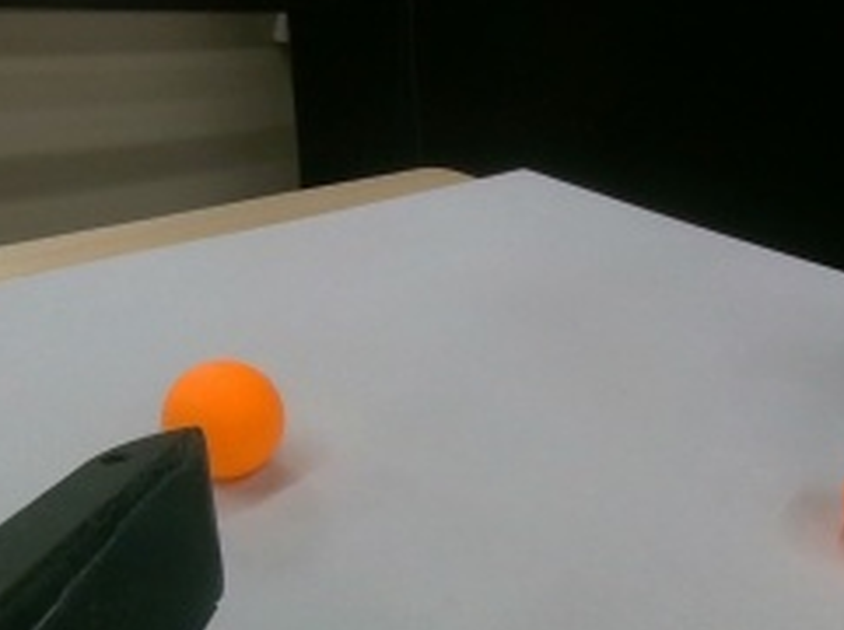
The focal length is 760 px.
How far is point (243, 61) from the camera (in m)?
1.599
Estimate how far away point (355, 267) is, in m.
0.440
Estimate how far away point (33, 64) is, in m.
1.315
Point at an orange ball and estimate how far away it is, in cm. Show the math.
Pixel: (225, 400)
Edges: (187, 374), (271, 458)
Span in the image = sqrt((271 - 187)^2 + (458 - 374)^2) = 119 px
True span ≈ 3.9 cm
Distance from the camera = focal length * true span / span in the image = 760 * 3.9 / 119 = 24.9 cm
